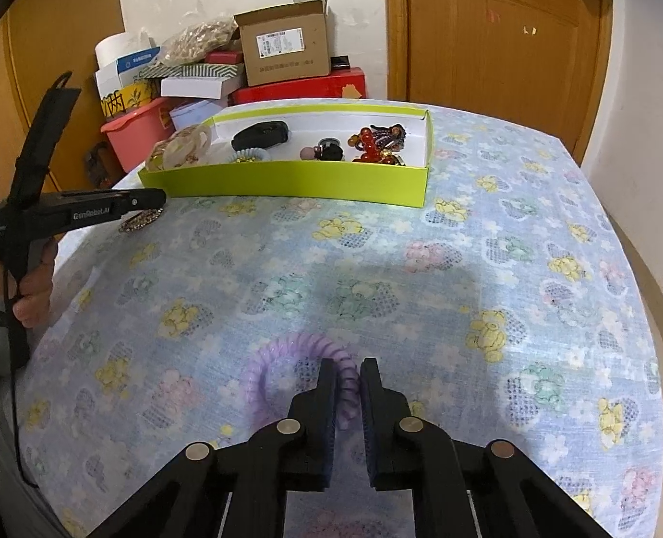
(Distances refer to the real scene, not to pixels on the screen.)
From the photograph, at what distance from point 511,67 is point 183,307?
45.84 inches

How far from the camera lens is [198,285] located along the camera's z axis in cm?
17.2

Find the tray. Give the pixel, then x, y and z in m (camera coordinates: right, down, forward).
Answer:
[290,181], at (-0.032, -0.066, 0.217)

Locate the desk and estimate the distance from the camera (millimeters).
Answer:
[443,284], 155 millimeters

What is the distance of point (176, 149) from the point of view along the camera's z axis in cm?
25.4

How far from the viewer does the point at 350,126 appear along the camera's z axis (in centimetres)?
31.3

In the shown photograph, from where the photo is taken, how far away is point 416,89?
844 millimetres

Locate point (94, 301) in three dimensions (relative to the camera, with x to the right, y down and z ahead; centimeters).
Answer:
(-18.6, 2.0, 17.5)

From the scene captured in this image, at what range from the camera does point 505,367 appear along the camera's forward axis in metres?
0.12

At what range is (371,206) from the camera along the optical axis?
8.25 inches

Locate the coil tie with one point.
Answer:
(299,380)

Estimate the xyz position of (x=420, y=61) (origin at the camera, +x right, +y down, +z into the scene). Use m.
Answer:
(0.276, -0.693, 0.763)

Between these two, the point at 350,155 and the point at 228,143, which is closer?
the point at 350,155

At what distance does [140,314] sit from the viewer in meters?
0.16

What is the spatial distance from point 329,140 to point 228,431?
241 millimetres

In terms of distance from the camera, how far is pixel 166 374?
13.2 cm

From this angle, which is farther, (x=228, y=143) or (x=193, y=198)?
(x=228, y=143)

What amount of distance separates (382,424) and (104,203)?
0.714 feet

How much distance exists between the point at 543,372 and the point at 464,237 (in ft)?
0.33

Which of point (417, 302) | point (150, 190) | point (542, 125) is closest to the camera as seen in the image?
point (417, 302)
